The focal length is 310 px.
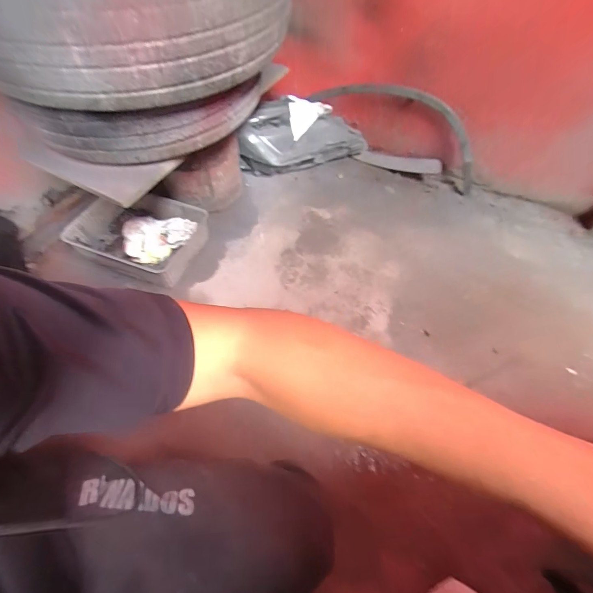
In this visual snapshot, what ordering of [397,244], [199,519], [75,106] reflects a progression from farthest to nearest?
[397,244] → [75,106] → [199,519]

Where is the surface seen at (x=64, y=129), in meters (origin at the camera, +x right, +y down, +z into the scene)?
(-0.460, -0.330, 0.599)

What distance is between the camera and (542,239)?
1.030 m

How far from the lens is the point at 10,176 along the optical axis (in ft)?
2.770

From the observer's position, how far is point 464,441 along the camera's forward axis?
0.174m

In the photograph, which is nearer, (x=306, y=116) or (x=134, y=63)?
(x=134, y=63)

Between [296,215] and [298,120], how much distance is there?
1.161 feet

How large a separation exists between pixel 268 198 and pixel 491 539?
42.70 inches

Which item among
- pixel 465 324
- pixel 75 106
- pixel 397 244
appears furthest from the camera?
pixel 397 244

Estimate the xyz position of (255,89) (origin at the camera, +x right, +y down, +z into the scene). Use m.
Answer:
(-0.094, -0.477, 0.699)

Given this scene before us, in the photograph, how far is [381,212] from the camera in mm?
1111

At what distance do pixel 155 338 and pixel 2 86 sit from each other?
0.661 meters

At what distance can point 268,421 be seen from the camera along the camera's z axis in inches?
30.62

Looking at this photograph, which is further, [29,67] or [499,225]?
[499,225]

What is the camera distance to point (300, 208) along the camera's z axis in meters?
1.073

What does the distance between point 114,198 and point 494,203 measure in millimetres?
1234

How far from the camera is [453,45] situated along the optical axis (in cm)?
104.6

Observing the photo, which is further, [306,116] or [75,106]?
[306,116]

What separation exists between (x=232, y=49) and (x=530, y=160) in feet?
3.528

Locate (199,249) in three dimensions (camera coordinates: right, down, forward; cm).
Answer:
(-30.2, -14.6, 95.0)

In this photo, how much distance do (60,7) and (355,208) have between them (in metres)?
0.876

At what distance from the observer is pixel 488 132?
107.4 centimetres

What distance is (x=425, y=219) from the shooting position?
1.118 metres
